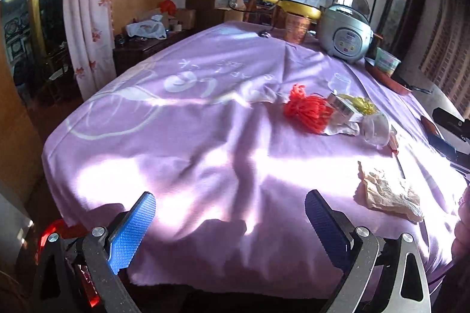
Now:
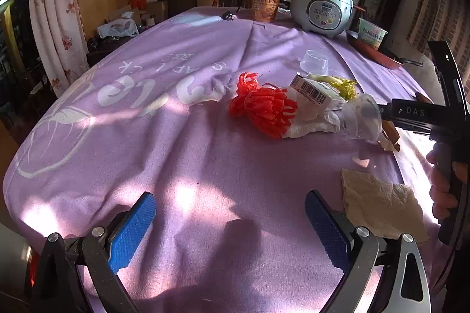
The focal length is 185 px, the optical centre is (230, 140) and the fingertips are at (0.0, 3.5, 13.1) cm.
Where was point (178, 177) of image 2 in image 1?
[254, 150]
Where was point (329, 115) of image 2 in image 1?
[352, 124]
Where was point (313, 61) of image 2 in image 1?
[339, 83]
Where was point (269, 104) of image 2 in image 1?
[316, 107]
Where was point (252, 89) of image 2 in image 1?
[302, 96]
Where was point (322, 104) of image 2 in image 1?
[347, 116]
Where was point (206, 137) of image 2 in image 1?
[269, 126]
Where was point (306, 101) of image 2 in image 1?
[336, 112]
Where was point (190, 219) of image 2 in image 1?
[267, 178]
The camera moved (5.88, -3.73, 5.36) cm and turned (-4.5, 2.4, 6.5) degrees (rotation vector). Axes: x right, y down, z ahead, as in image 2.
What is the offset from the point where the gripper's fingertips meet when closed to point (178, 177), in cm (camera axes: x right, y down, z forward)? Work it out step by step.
Match in image 1: (254, 150)
Lens distortion: small
Corrected for the turn = (254, 150) rotated by (4.5, -2.4, -6.5) degrees = (246, 133)
Shift in x = 246 - 178 = 68 px
Pixels from centre = 246 - 230 = 16 px
Depth = (focal length * move right - pixels from centre * move ahead) / shift = (185 * 5.88 - 16 * 5.36) / 68 = (1087.8 - 85.76) / 68 = 1002.04 / 68 = 14.7 cm
Right of the camera: about -4.3 cm
Down from the camera: about 3.1 cm
From the fingertips = (right, down, depth) - fingertips = (-4.3, 3.1, 14.7) - (0.0, 3.5, 13.1) = (-4.3, -0.4, 1.6) cm
Would closing now pinch that exact spot? no
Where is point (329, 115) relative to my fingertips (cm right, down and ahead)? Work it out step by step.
Match in image 1: (352, 124)
Lens distortion: too large to triangulate
Depth by eye: about 18.0 cm
Right of the camera: about 10.8 cm
Down from the camera: about -2.7 cm
From the fingertips = (right, down, depth) - fingertips = (10.8, -2.7, 18.0) - (0.0, 3.5, 13.1) = (10.8, -6.2, 4.9) cm
Would closing now pinch that exact spot? no
